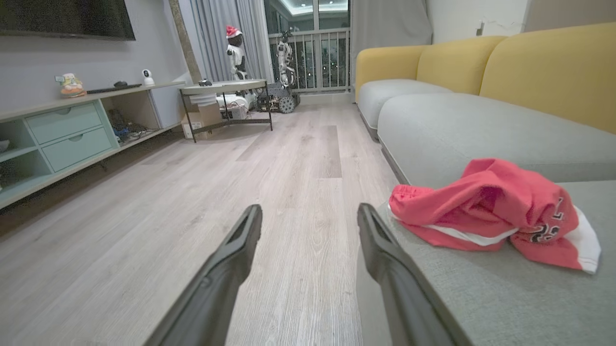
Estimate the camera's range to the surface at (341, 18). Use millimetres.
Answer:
3507 mm
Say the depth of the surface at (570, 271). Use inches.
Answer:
10.0 in
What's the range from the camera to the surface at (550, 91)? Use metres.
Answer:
0.972 m
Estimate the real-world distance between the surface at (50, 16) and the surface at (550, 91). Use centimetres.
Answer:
281.1 cm
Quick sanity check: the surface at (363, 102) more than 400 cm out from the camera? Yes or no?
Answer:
no
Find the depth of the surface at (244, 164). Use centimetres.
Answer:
163.9 cm
